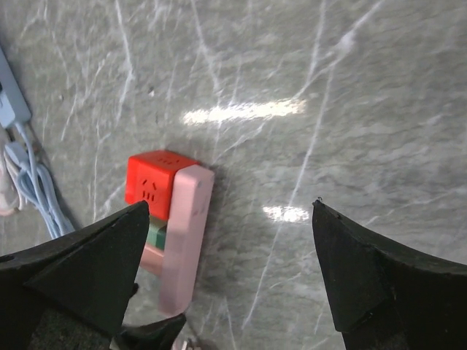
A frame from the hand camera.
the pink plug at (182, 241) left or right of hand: left
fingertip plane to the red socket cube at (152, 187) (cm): 10.5
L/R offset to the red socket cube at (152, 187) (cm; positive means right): -8.8
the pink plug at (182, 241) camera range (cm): 32.1
